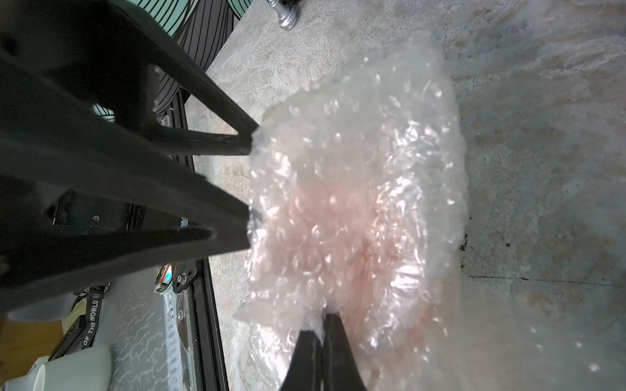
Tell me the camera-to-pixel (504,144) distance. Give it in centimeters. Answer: around 14.9 cm
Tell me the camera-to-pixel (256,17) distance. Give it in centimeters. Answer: around 36.7 cm
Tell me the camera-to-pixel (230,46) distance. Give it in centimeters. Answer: around 40.2 cm
